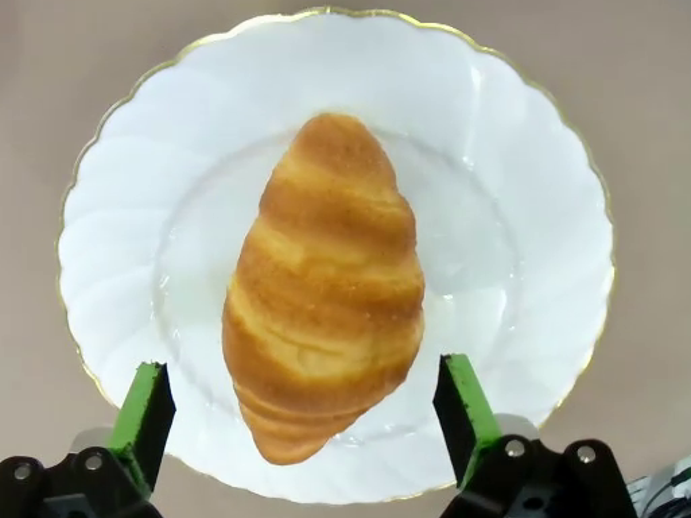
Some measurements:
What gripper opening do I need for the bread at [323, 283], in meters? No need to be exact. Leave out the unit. 0.06
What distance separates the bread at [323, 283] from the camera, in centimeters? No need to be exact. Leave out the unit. 14
